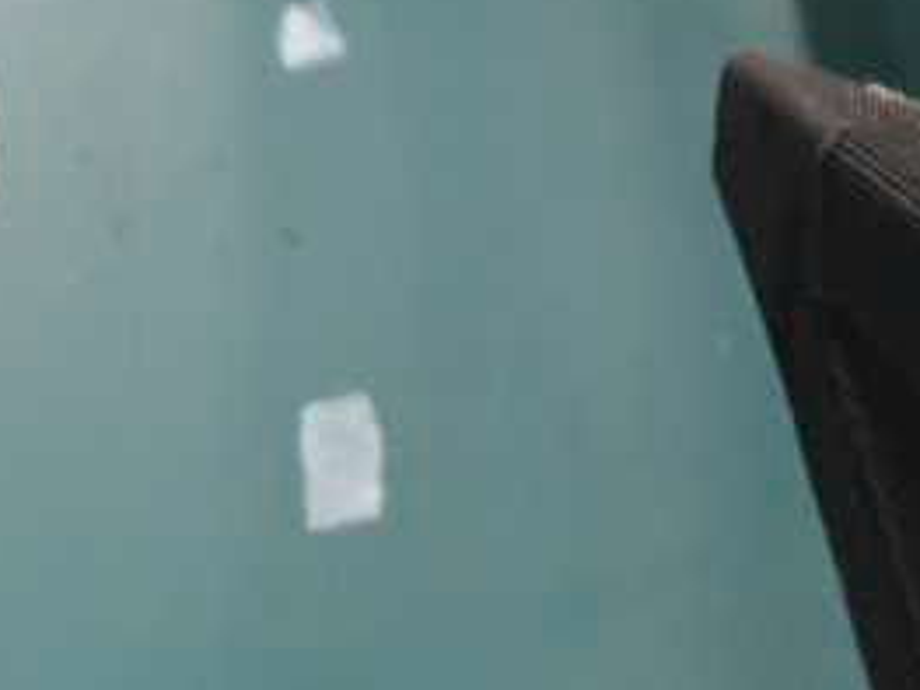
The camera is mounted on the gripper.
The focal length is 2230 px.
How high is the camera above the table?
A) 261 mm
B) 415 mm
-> A
